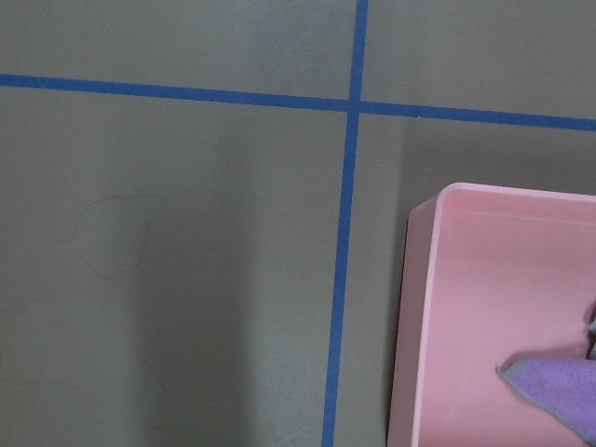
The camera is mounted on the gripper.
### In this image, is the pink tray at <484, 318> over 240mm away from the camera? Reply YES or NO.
YES

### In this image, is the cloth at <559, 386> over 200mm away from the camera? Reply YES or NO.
YES

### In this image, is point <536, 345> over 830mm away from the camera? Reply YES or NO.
NO

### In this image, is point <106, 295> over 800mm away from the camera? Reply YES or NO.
NO

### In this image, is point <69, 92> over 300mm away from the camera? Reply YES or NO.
YES

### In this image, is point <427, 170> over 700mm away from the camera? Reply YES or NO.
NO

